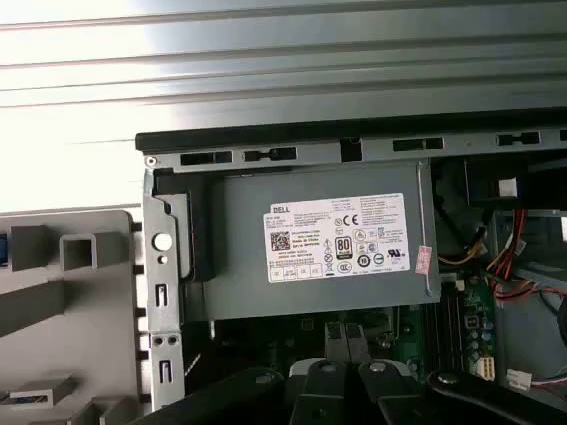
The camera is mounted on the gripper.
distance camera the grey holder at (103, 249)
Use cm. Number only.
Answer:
33.5
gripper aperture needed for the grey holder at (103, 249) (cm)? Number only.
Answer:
2.9
